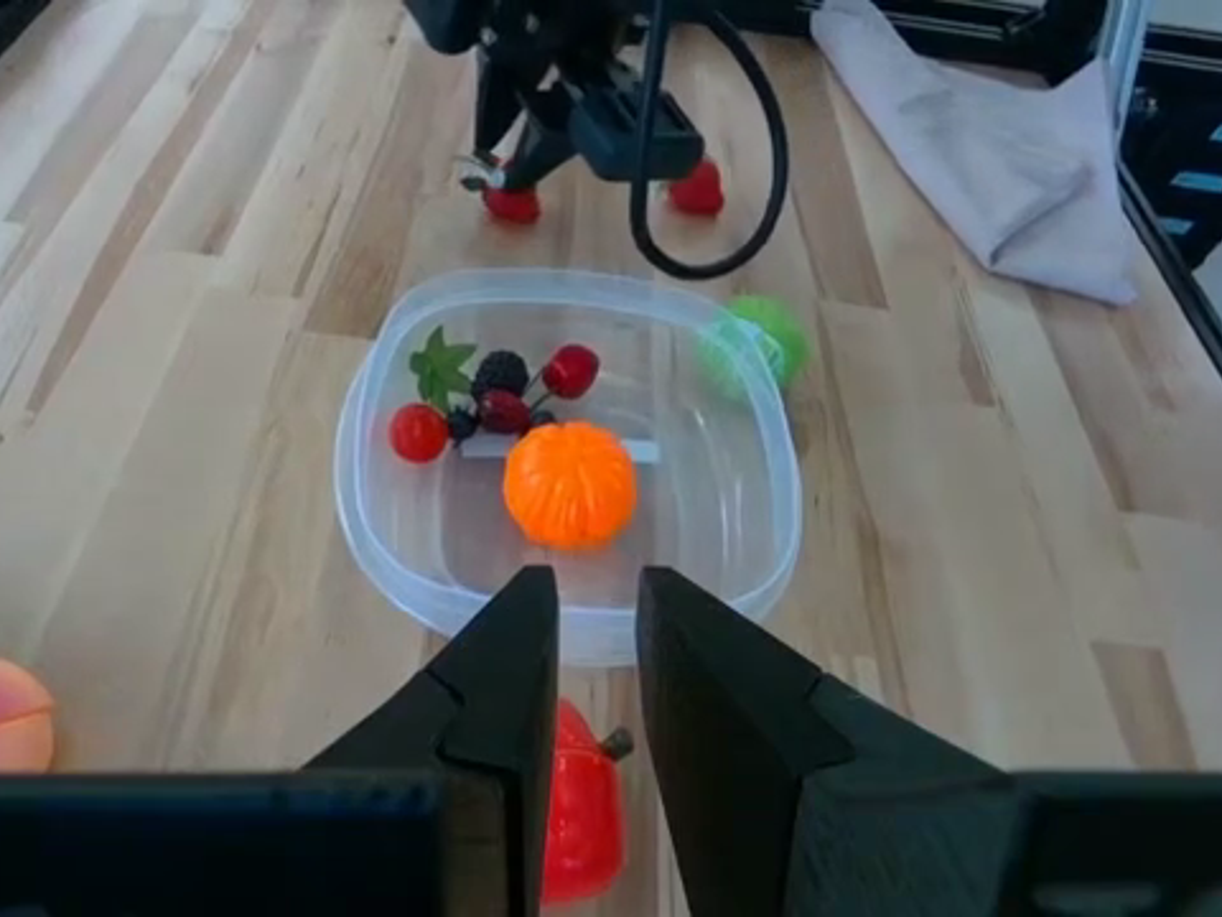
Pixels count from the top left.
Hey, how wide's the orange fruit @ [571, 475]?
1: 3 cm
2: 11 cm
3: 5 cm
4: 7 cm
3: 5 cm
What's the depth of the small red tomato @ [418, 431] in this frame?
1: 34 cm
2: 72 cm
1: 34 cm
